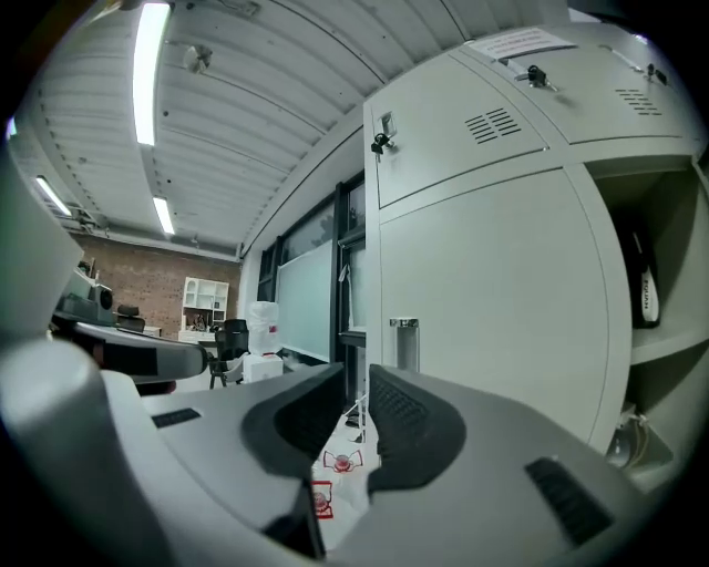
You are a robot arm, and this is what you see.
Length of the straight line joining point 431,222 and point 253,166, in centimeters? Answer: They're about 235.9 cm apart.
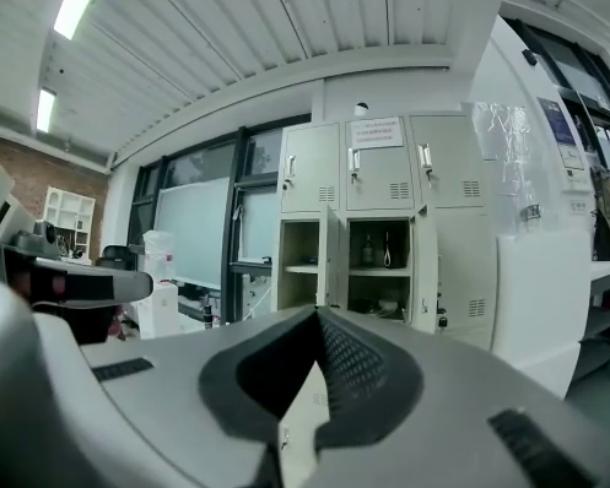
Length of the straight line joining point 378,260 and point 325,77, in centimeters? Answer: They're about 159.8 cm apart.
